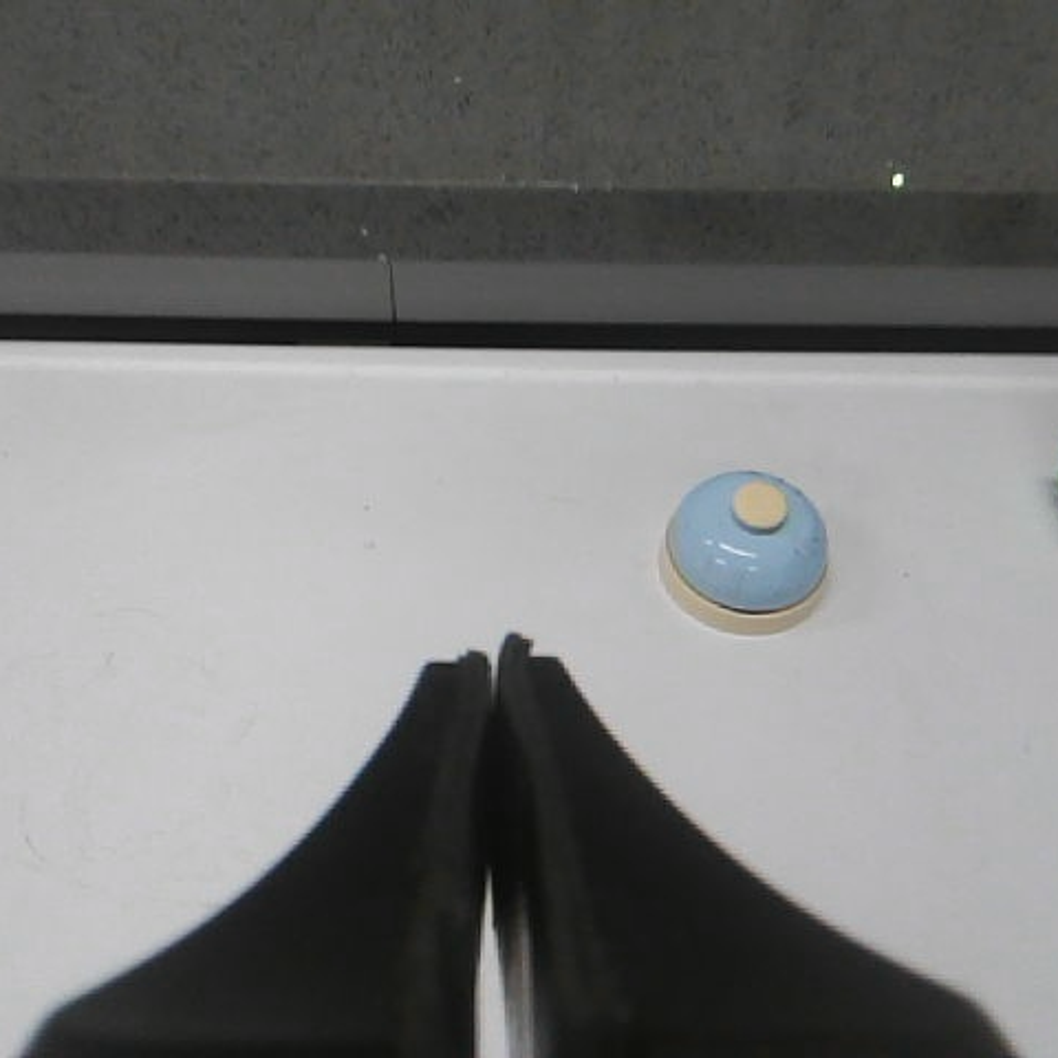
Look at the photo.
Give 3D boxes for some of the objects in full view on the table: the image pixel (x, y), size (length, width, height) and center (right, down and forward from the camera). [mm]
1. blue dome button: [743, 552], [58, 44, 41], [80, 11, 407] mm

